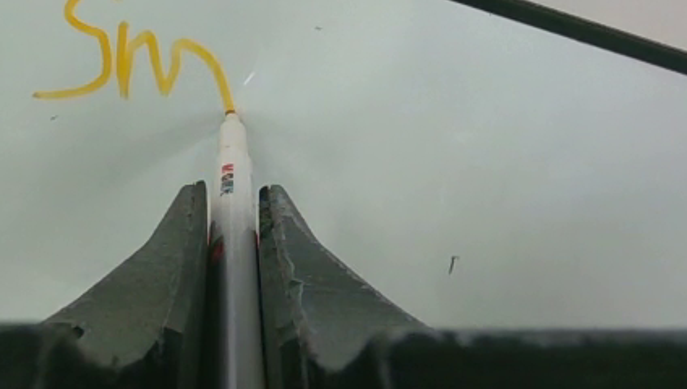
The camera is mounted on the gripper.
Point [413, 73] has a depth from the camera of 21 centimetres.
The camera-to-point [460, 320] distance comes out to 24 centimetres.
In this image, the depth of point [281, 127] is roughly 21 centimetres.
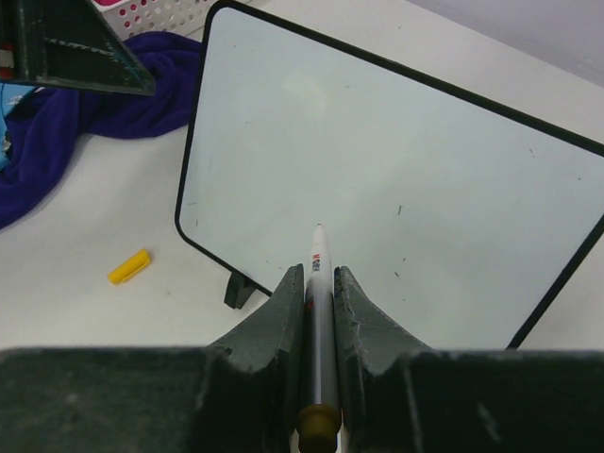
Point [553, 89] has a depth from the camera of 52 centimetres.
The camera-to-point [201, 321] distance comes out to 37 centimetres.
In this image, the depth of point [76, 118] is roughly 47 centimetres.
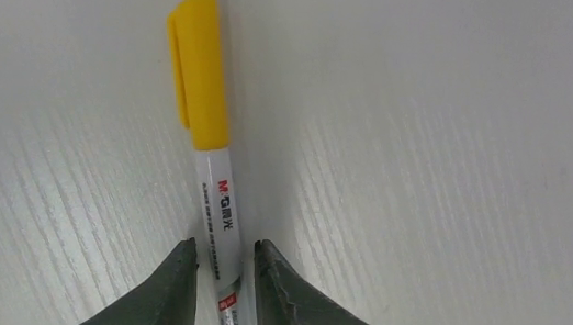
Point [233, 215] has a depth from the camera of 14 centimetres.
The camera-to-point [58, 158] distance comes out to 14 centimetres.
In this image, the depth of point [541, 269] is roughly 17 centimetres.
